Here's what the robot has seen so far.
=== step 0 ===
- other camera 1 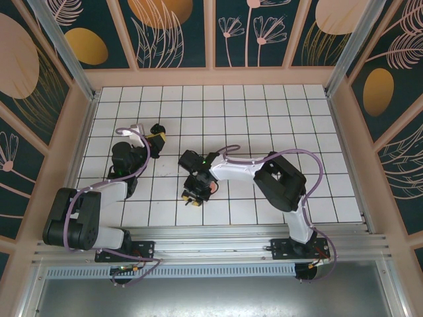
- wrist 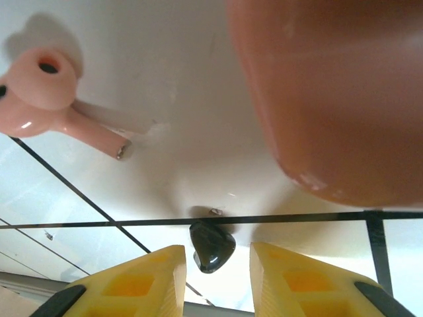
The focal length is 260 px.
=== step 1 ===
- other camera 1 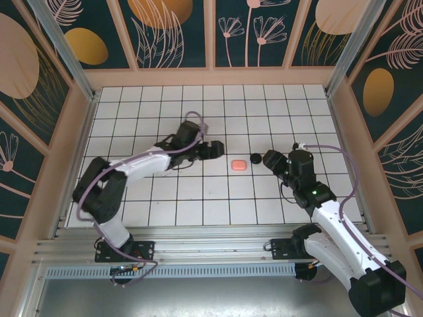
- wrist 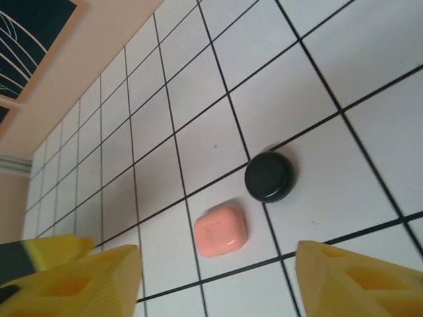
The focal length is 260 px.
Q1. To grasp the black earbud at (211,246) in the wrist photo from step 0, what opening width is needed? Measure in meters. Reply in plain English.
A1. I'd put it at 0.015 m.

